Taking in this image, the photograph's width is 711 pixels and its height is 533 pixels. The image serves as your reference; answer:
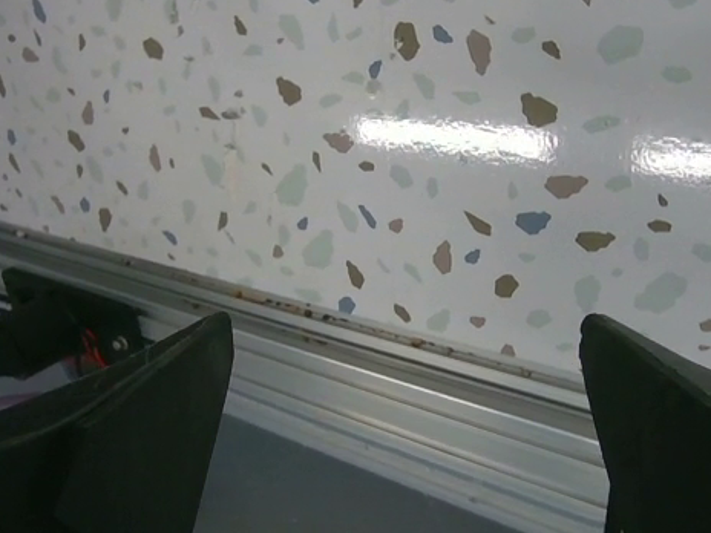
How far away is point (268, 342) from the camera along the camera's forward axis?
0.460 m

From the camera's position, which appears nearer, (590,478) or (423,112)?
(423,112)

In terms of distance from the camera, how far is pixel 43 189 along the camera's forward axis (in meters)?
0.562

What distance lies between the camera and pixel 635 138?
25.9cm

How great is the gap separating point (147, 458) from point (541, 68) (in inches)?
9.48

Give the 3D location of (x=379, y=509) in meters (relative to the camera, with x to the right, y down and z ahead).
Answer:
(0.019, 0.185, 0.462)

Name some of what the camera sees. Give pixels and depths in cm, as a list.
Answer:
- metal rail (414, 365): 39.2 cm

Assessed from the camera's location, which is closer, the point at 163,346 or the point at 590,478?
the point at 163,346

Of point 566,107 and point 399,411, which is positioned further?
point 399,411

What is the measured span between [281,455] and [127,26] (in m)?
0.345

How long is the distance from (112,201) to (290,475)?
0.883 feet

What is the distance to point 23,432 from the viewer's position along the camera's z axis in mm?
78

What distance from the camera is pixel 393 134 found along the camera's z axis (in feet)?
1.088

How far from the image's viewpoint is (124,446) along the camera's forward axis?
0.097 meters

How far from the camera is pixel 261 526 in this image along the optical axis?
0.572 metres

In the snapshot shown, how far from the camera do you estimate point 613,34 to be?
0.248 m

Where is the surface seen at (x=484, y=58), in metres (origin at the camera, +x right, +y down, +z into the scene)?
(0.063, -0.101, 0.285)
